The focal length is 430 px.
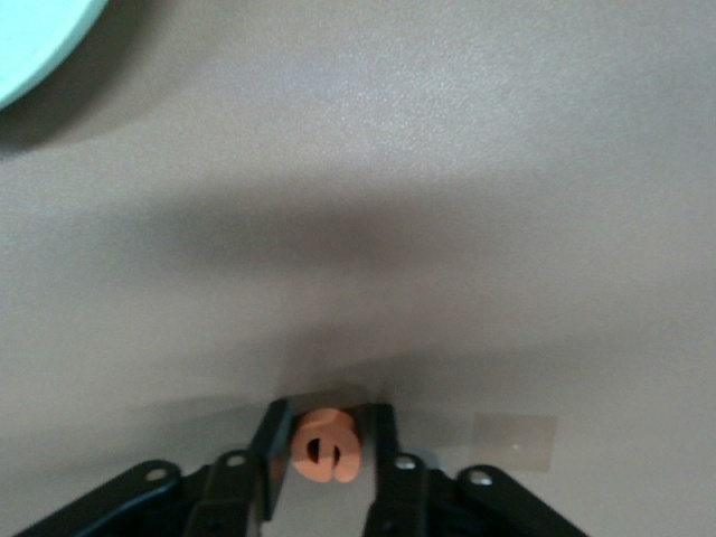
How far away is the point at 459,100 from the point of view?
0.433ft

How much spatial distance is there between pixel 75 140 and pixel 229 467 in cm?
11.3

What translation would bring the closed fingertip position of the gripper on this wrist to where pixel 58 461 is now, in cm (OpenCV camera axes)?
(-10.6, 1.4, 0.2)

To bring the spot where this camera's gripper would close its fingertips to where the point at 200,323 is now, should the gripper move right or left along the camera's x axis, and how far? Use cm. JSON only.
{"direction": "left", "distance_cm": 4.5}

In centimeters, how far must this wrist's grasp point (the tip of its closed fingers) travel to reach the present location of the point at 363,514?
3.7

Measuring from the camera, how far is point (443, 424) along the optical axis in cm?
15.7

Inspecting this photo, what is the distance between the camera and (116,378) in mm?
157

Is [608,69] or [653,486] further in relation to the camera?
[653,486]

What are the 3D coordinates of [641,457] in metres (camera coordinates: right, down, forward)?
(0.103, 0.069, 0.158)

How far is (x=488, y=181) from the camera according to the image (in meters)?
0.137

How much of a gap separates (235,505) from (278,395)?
0.063 meters

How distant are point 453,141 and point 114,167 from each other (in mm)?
109

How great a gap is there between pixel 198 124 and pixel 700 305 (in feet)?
0.576

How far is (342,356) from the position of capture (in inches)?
6.00

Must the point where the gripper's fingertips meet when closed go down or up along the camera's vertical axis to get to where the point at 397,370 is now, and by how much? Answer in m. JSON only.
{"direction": "up", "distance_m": 0.024}

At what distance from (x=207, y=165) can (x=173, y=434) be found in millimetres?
101

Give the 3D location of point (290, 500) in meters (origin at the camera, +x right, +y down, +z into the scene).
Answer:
(-0.027, 0.090, 0.167)

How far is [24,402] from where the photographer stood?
16.1 centimetres

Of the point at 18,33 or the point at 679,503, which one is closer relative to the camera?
the point at 18,33

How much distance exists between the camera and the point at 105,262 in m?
0.147

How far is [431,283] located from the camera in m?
0.145

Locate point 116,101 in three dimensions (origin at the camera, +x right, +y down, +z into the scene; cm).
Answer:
(-7.7, -5.3, 13.5)

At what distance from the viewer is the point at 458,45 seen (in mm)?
128

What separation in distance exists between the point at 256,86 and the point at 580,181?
0.106 meters
